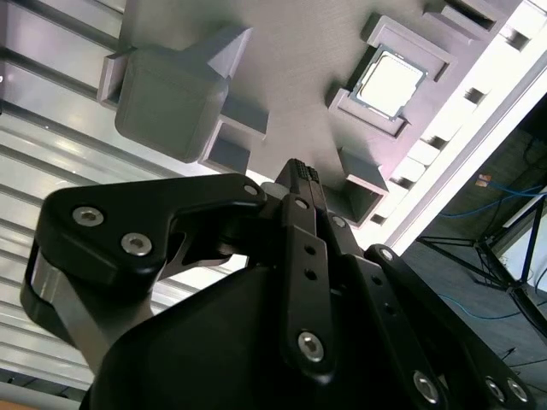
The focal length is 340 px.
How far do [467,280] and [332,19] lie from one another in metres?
1.59

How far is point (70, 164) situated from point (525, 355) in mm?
2289

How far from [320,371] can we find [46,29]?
0.893 feet

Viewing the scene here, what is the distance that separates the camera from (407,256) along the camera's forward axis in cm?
142.8

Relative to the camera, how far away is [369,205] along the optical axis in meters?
0.24

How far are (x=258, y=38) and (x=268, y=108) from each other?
4.6 centimetres

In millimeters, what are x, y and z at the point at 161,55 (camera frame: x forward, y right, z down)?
(98, -32, -43)

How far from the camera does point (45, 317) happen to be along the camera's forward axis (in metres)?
0.08

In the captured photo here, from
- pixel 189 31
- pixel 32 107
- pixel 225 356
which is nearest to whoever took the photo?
pixel 225 356

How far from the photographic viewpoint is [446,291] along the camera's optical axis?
1.53 meters

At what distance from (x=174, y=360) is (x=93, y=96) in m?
0.25

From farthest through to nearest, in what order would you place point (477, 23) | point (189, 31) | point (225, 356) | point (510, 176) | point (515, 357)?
point (515, 357) > point (510, 176) > point (189, 31) > point (477, 23) > point (225, 356)

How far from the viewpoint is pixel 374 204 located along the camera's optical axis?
237 millimetres

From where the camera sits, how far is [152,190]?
9.3 centimetres

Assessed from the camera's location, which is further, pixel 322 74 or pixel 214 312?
pixel 322 74

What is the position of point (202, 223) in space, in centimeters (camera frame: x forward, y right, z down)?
(10.1, -2.1, 0.6)

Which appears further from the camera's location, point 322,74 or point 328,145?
point 328,145

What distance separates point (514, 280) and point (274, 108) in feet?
3.64

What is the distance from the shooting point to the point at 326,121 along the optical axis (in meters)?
0.25

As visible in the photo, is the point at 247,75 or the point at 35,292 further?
the point at 247,75

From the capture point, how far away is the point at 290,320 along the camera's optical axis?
6.7cm

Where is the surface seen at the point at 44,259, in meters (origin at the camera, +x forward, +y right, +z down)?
(0.075, -0.051, 0.013)

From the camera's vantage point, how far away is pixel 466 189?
1.25 metres
